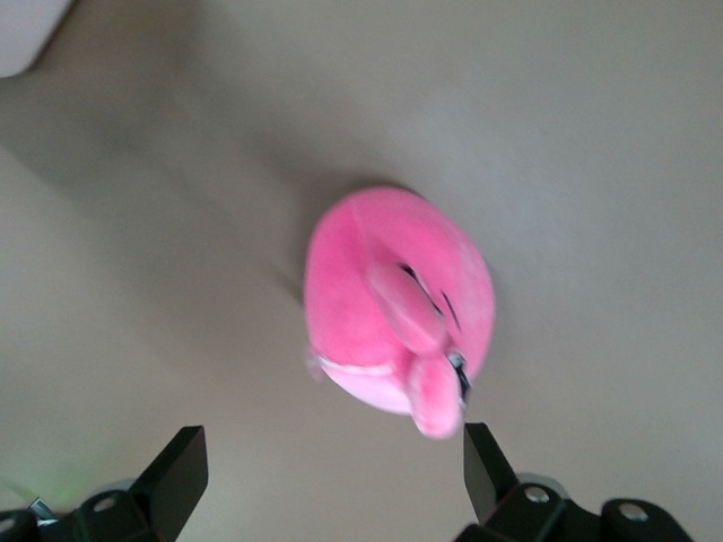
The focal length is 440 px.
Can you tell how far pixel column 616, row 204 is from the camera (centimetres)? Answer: Its depth is about 38.7 centimetres.
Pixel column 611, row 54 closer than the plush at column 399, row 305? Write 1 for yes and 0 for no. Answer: 0
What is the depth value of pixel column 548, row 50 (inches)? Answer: That's 14.2 inches.
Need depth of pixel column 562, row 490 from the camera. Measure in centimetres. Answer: Around 46.9 centimetres.
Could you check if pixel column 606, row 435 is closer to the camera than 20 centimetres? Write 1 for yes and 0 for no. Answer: 0
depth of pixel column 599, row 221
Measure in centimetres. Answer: Estimated at 39.2 centimetres.
